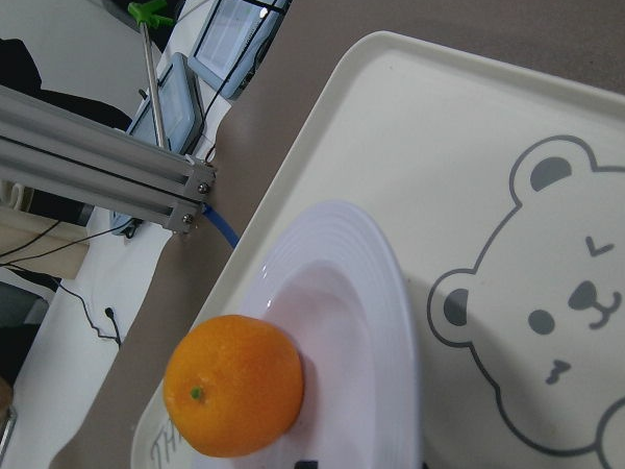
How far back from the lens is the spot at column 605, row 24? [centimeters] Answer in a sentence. The distance between the lens and the spot at column 605, row 24 is 20.1 centimeters.
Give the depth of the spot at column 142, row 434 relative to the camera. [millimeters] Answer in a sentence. The distance between the lens and the spot at column 142, row 434 is 397 millimeters.
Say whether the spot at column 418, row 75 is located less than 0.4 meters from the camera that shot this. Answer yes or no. Yes.
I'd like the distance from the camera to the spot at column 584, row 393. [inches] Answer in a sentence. The camera sees the spot at column 584, row 393 at a depth of 6.7 inches.
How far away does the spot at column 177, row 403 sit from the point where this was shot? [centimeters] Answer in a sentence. The camera is separated from the spot at column 177, row 403 by 21.2 centimeters.
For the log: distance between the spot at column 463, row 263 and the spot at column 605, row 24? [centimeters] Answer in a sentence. In the real scene, the spot at column 463, row 263 and the spot at column 605, row 24 are separated by 11.8 centimeters, point to point.
